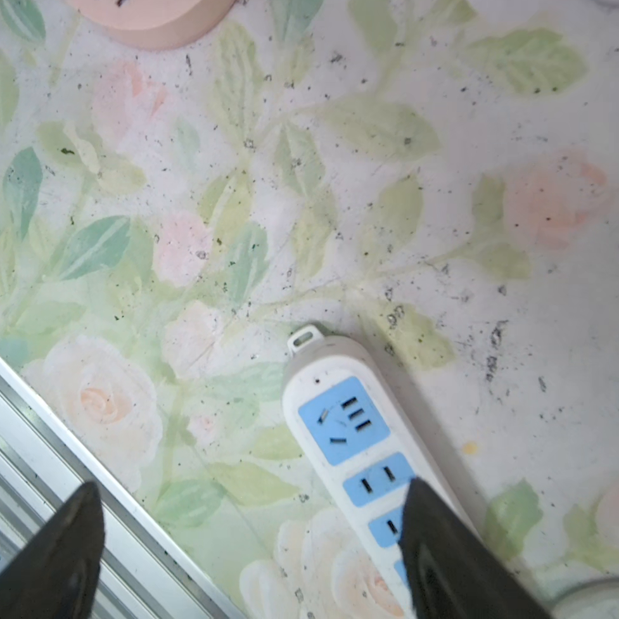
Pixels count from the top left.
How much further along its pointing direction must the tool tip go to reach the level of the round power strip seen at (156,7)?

15.5 centimeters

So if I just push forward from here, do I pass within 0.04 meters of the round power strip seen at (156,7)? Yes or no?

no

